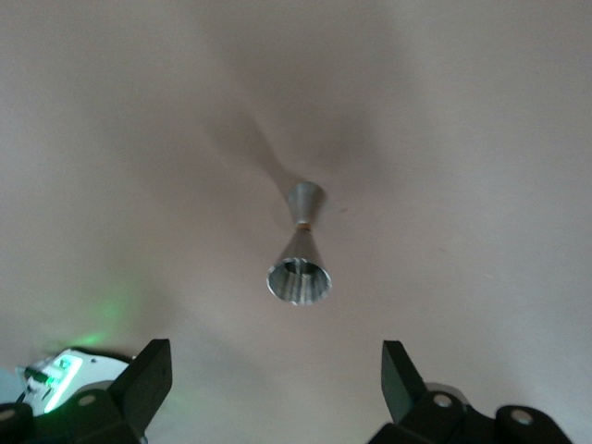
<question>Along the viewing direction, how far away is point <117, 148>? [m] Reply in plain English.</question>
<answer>Relative to the camera, point <117, 148> sits at a depth of 0.339 m.</answer>
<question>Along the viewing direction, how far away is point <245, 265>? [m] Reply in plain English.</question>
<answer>Relative to the camera, point <245, 265> sits at a depth of 0.420 m.</answer>
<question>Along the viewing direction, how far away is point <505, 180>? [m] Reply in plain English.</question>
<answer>Relative to the camera, point <505, 180> sits at a depth of 0.329 m.</answer>
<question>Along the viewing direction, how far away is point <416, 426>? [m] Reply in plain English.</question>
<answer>Relative to the camera, point <416, 426> sits at a depth of 0.091 m.</answer>
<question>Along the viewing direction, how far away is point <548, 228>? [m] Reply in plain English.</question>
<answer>Relative to the camera, point <548, 228> sits at a depth of 0.356 m.</answer>
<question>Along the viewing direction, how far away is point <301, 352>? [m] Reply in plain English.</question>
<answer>Relative to the camera, point <301, 352> sits at a depth of 0.519 m.</answer>
